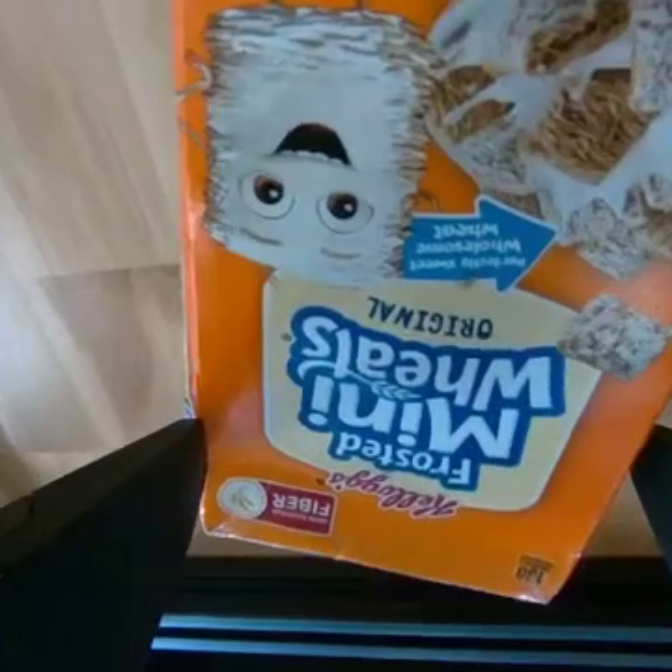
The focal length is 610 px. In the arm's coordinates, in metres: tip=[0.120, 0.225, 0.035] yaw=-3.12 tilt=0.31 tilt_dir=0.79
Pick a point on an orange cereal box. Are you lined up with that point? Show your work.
Orange cereal box: pixel (488, 174)
Spot straight below the gripper: (423, 446)
Offset right in the image ≈ 0.007 m
Offset up in the image ≈ 0.054 m
Image right, in the arm's axes = (cos(yaw), sin(yaw)) = (cos(-3.12), sin(-3.12)) = (-1.000, -0.022)
Image up, in the arm's axes = (-sin(yaw), cos(yaw)) = (0.022, -1.000)
Move = offset right · image right + offset up · image up = 0.007 · (-1.000, -0.022) + 0.054 · (0.022, -1.000) = (-0.006, -0.054) m
New position = tip + move = (0.120, 0.225) + (-0.006, -0.054) = (0.114, 0.171) m
Length of the move = √((-0.006)² + (-0.054)²) = 0.054 m
Lined up (within 0.02 m)? 0.054 ≥ 0.02, so no
